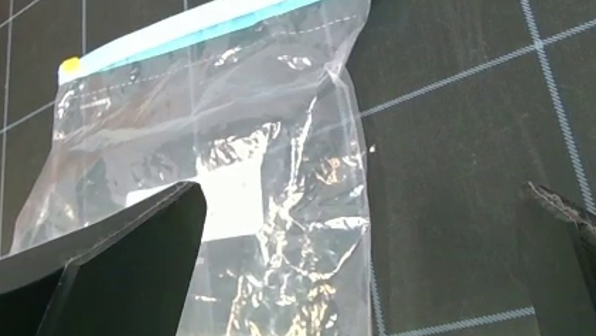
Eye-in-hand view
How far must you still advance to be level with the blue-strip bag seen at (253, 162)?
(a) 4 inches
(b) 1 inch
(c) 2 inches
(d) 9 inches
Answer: a
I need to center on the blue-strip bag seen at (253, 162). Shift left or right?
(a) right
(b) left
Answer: b
